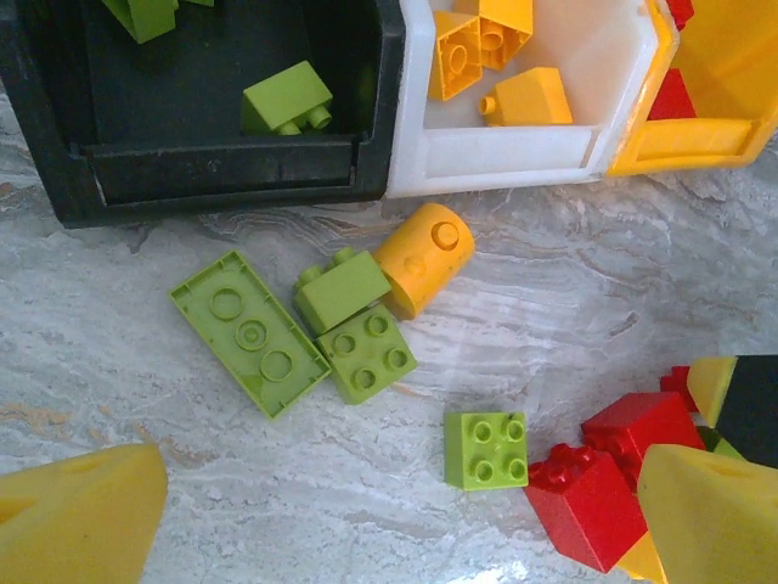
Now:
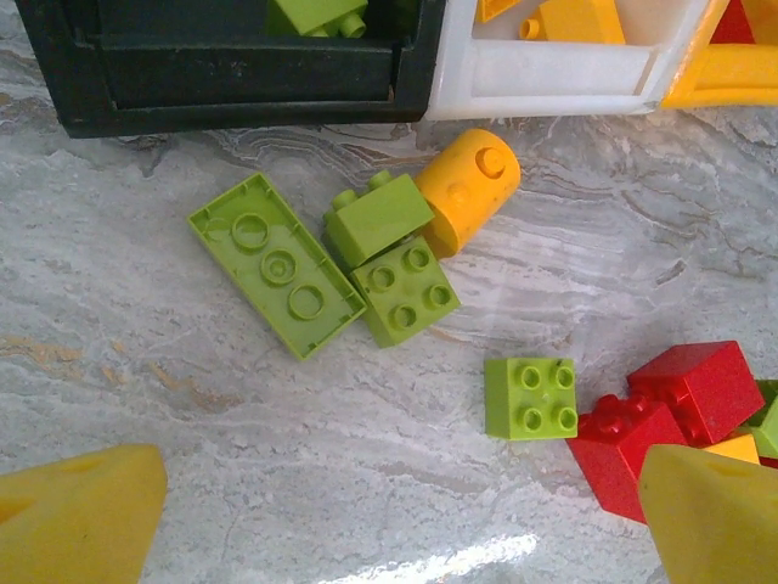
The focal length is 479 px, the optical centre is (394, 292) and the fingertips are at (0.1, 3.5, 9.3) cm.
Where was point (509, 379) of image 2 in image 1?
[463, 434]
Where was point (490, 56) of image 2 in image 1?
[441, 143]
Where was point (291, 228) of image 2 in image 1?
[262, 298]
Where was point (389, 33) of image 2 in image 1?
[350, 126]
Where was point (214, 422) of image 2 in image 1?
[191, 477]
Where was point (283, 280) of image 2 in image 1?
[255, 346]
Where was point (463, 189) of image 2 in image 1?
[419, 261]
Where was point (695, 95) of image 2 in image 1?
[639, 165]
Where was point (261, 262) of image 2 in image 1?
[236, 330]
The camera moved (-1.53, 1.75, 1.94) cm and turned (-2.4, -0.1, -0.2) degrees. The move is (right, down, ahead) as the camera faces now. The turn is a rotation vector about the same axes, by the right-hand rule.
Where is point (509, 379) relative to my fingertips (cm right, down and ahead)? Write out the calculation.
In image 1: (463, 434)
Lens distortion: small
With the camera's turn undone = (463, 434) rotated by (2.4, 0.1, 0.2) degrees = (463, 413)
Disparity in x = 463 - 509 = -46 px
Pixels from centre = 463 - 394 = 69 px
Depth = (focal length * move right - pixels from centre * move ahead) / disparity = (479 * (-1.53) - 69 * 1.94) / (-46) = (-732.87 - 133.86) / (-46) = -866.73 / (-46) = 18.8 cm
Right of the camera = (x - centre x) * depth / focal length = (509 - 394) * 18.8 / 479 = 4.5 cm
Down from the camera = (y - centre y) * depth / focal length = (379 - 292) * 18.8 / 479 = 3.4 cm
Offset = (right, down, depth) - fingertips = (4.5, 3.4, 18.8) - (0.1, 3.5, 9.3) = (4.4, -0.1, 9.5) cm
Between the fingers? no
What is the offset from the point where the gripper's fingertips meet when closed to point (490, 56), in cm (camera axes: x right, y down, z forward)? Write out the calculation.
In image 1: (441, 143)
Lens distortion: small
With the camera's turn undone = (441, 143) rotated by (2.4, 0.1, 0.2) degrees = (443, 121)
Disparity in y = 121 - 56 = 65 px
Pixels from centre = 121 - 292 = -171 px
Depth = (focal length * move down - pixels from centre * move ahead) / disparity = (479 * 1.75 - (-171) * 1.94) / 65 = (838.25 - (-331.74)) / 65 = 1169.99 / 65 = 18.0 cm
Right of the camera = (x - centre x) * depth / focal length = (490 - 394) * 18.0 / 479 = 3.6 cm
Down from the camera = (y - centre y) * depth / focal length = (56 - 292) * 18.0 / 479 = -8.9 cm
Offset = (right, down, depth) - fingertips = (3.6, -8.9, 18.0) - (0.1, 3.5, 9.3) = (3.5, -12.4, 8.7) cm
Between the fingers? no
